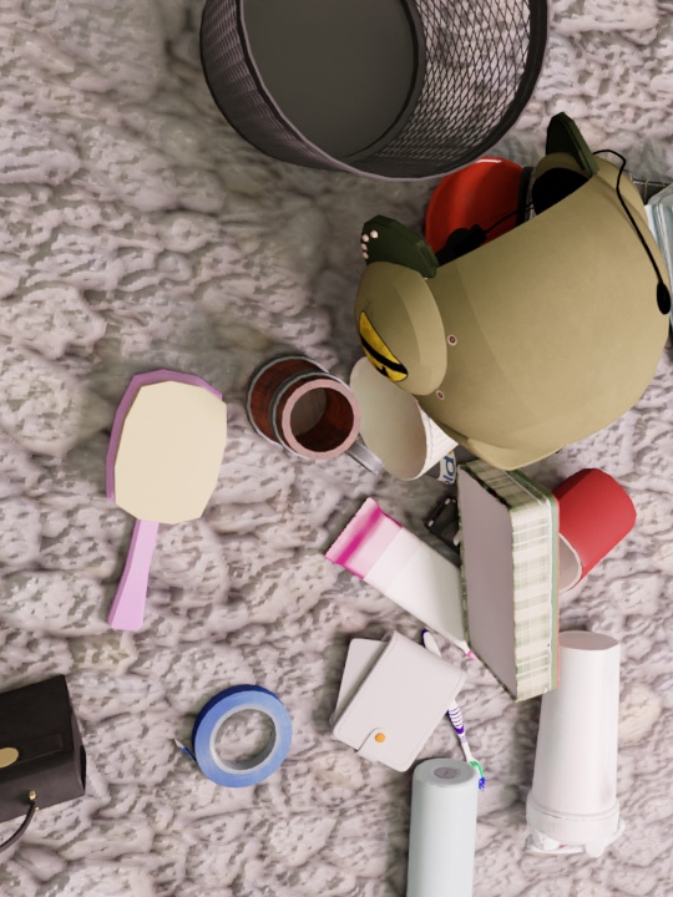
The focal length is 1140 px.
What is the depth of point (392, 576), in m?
1.08
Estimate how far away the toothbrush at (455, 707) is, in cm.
113.5
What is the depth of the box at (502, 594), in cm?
103.5
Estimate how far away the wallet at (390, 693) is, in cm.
108.5
